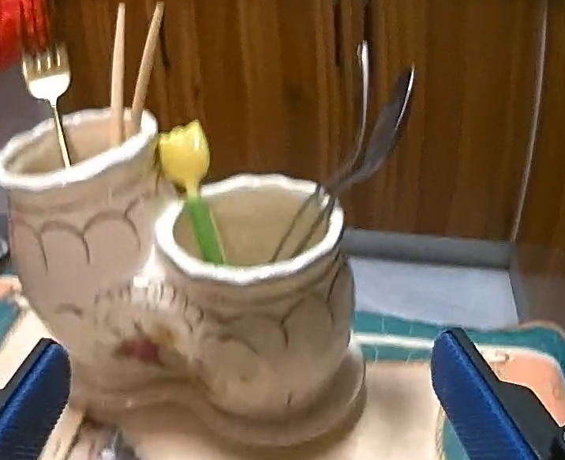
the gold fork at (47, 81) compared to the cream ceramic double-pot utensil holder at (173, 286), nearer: the cream ceramic double-pot utensil holder
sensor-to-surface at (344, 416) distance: 25.5 cm
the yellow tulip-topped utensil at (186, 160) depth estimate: 21.9 cm
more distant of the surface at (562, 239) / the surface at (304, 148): the surface at (304, 148)
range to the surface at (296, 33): 98.5 cm
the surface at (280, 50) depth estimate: 101.2 cm
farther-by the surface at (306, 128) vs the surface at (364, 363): 83.1 cm
